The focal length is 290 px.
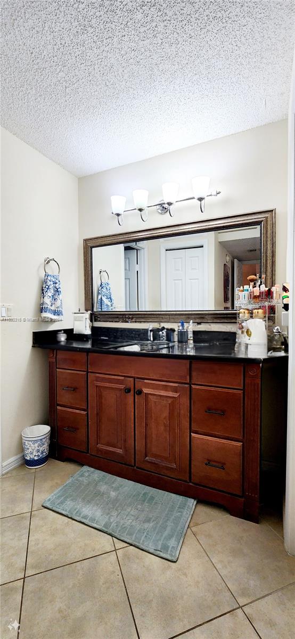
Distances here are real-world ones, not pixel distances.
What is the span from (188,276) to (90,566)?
183 cm

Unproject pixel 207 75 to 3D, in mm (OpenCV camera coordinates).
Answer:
(335, -1350, 1599)

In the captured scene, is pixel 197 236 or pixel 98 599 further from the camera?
pixel 197 236

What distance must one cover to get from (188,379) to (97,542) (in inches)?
36.1

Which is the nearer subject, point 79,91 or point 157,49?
point 157,49

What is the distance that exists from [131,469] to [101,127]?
234cm

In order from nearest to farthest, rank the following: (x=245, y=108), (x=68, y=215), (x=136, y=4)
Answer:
1. (x=136, y=4)
2. (x=245, y=108)
3. (x=68, y=215)

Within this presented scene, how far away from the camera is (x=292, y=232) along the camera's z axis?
1304 millimetres

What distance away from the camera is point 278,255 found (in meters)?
1.97

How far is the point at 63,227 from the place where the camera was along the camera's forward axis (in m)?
2.61

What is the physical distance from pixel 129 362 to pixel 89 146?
1726 millimetres

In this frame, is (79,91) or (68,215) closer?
(79,91)

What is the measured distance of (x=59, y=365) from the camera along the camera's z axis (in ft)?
7.04

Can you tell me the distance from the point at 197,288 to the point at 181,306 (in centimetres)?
19

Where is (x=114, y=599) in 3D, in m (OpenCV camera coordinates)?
(-0.13, 1.10, 1.13)

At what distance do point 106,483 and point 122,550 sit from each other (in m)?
0.51

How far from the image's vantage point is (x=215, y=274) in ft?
7.10

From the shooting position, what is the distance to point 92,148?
229cm

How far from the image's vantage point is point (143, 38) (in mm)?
1379

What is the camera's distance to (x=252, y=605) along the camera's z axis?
3.60ft

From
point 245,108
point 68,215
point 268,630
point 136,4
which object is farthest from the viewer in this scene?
point 68,215

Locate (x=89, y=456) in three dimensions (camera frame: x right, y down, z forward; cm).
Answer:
(-41, 96, 202)

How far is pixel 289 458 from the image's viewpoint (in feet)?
4.39
